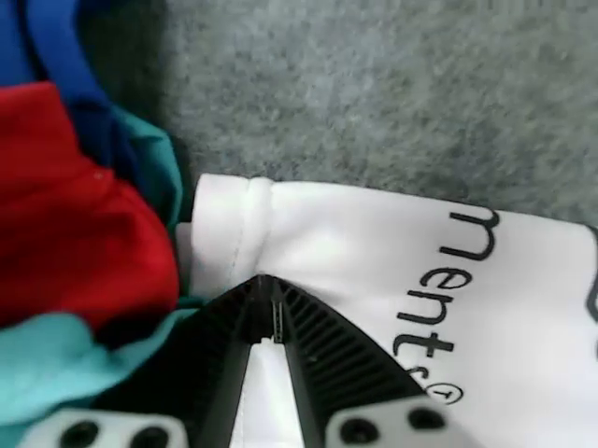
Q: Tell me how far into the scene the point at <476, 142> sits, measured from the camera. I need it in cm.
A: It's 11.3 centimetres away.
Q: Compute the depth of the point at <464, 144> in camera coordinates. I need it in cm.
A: 11.3 centimetres or so.
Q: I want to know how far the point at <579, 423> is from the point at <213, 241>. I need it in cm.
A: Close to 12.8 centimetres.
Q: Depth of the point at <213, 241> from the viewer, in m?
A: Its depth is about 0.117 metres.
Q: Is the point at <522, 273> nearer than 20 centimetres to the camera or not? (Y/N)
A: Y
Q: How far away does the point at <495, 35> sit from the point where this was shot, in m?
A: About 0.104 metres.
